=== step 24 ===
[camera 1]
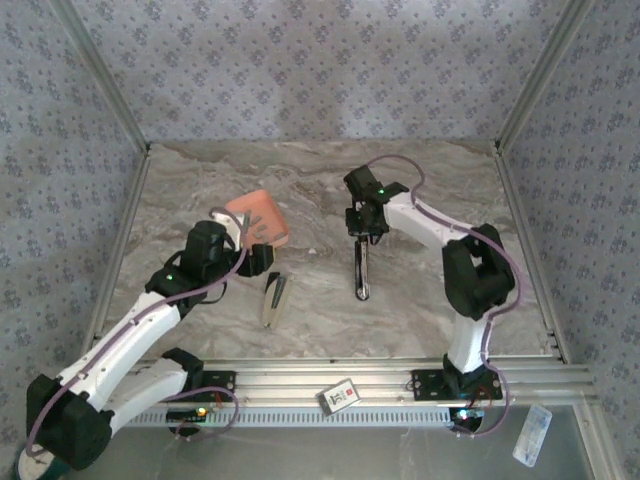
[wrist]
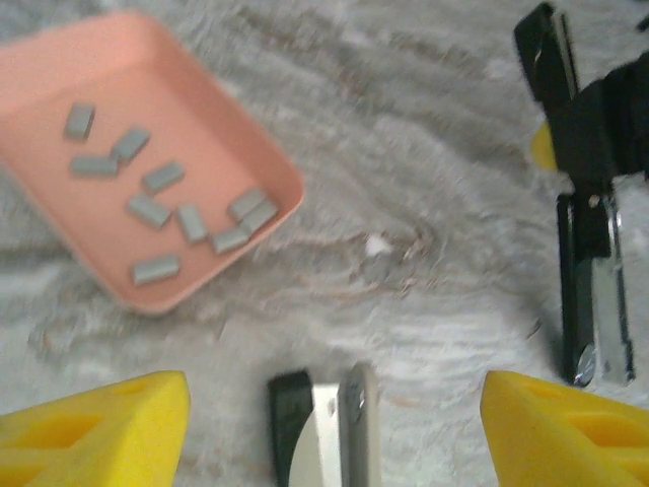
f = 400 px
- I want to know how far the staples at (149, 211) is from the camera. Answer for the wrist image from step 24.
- Approx. 0.256 m
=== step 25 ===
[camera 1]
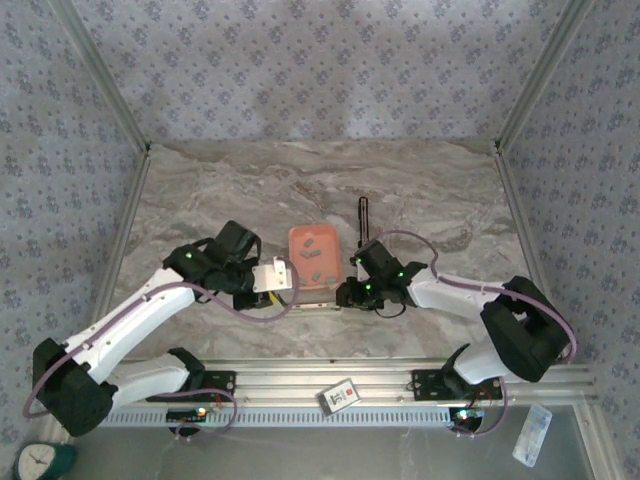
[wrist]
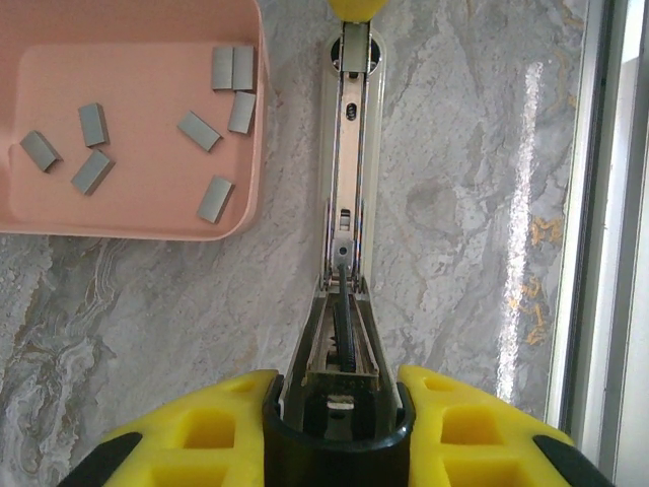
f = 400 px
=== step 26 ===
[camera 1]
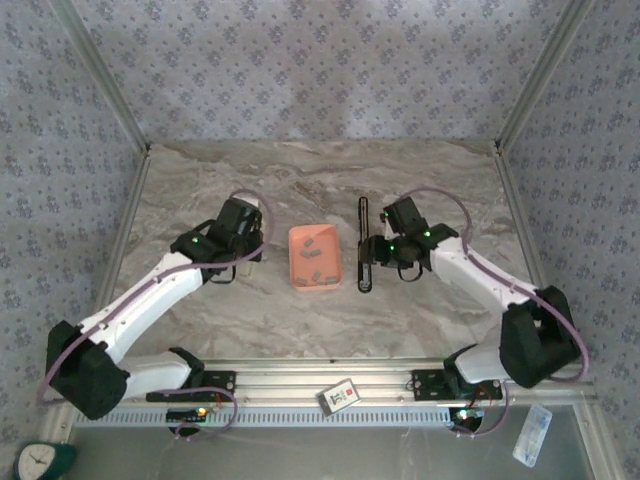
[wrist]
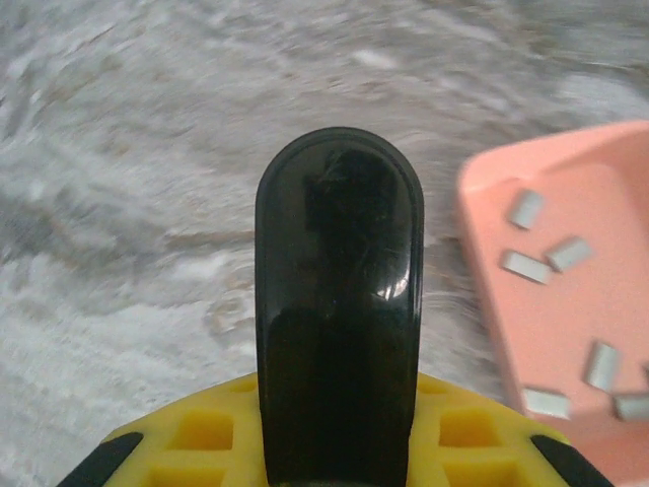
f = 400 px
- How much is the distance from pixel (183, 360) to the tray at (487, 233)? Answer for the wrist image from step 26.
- Approx. 0.212 m
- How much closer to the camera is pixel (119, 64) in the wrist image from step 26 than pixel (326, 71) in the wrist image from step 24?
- 0.059 m
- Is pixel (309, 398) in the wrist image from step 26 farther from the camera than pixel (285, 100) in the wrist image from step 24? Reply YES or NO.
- NO
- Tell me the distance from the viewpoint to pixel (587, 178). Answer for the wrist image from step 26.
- Approx. 0.265 m
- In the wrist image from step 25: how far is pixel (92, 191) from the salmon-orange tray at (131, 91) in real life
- Approx. 0.066 m
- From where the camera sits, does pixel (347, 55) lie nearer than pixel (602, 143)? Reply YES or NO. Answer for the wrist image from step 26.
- NO
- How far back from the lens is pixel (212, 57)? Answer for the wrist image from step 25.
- Approx. 0.240 m
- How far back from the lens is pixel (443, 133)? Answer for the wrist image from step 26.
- Approx. 0.279 m
